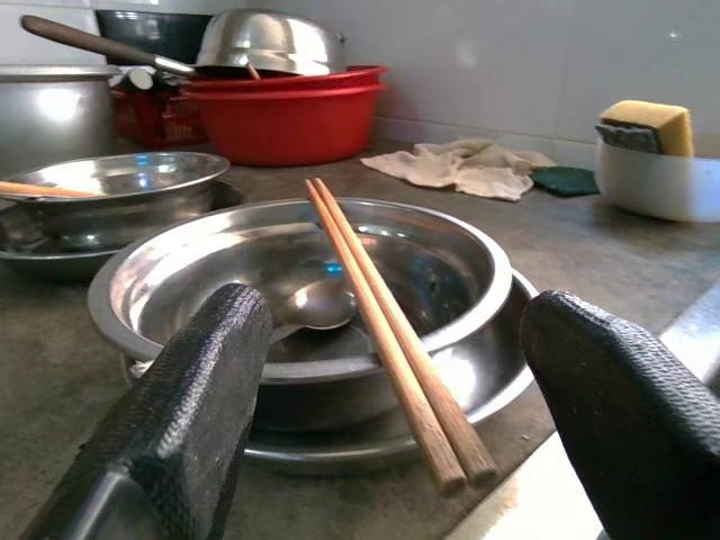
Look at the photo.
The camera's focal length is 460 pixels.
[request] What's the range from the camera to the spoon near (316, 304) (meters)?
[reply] about 0.238 m
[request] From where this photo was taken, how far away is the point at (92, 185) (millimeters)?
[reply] about 367 mm
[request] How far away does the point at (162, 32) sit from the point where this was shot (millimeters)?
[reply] about 860 mm
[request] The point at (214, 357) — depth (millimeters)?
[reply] about 67 mm
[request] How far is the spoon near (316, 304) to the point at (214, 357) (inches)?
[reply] about 6.7 in
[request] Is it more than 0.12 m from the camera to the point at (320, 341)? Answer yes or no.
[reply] yes
